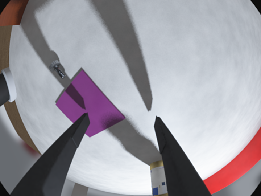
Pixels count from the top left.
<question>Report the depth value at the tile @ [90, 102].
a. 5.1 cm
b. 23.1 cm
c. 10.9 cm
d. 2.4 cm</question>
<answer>c</answer>
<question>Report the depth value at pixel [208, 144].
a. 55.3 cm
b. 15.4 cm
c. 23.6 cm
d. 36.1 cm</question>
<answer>b</answer>
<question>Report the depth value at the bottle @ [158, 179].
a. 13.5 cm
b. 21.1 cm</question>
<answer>a</answer>
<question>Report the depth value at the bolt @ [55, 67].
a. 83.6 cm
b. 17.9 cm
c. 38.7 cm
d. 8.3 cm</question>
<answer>d</answer>
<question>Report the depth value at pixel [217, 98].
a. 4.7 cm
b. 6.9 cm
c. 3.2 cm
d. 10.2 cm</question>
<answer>d</answer>
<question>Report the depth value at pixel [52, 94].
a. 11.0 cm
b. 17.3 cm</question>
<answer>a</answer>
